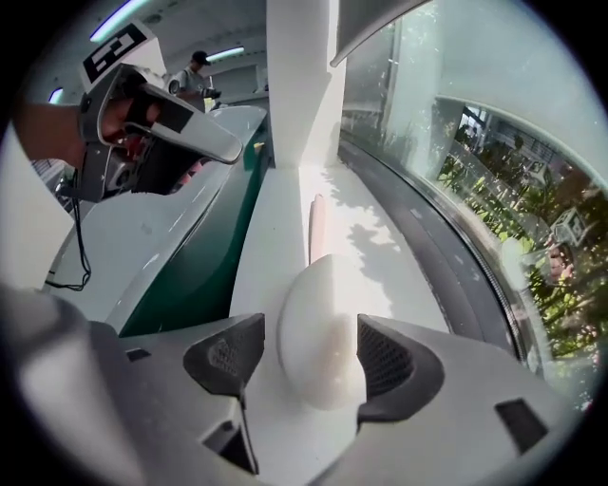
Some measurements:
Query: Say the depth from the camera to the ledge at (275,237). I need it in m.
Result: 0.242
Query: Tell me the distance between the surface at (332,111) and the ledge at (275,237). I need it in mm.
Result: 414
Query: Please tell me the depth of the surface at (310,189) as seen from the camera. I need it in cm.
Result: 35.8
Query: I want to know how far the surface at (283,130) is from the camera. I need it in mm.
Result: 372
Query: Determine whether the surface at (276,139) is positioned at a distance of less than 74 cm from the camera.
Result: Yes
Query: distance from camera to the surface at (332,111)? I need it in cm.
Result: 33.5
